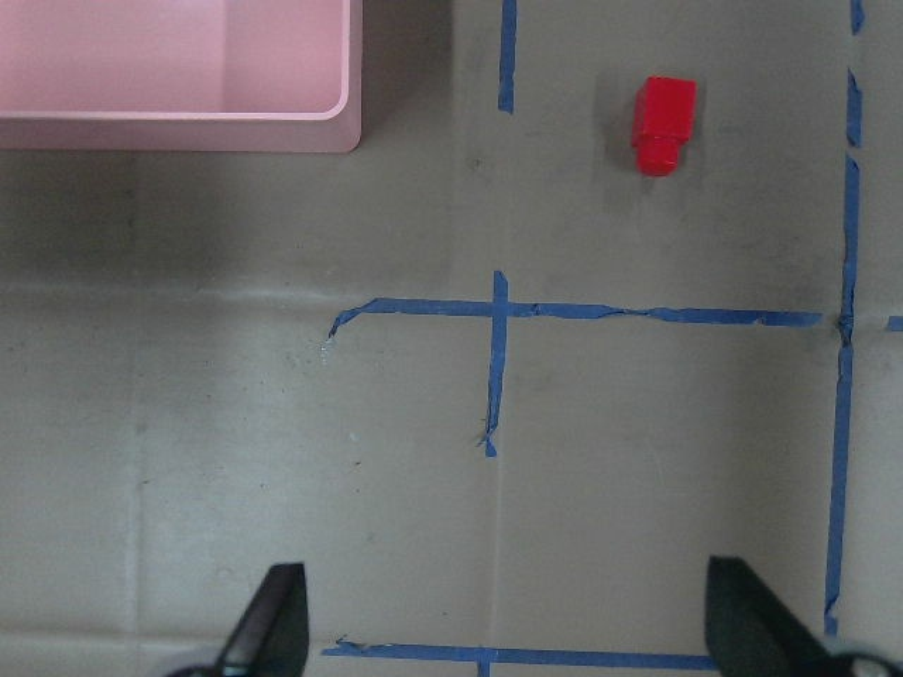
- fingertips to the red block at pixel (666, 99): 35.2 centimetres
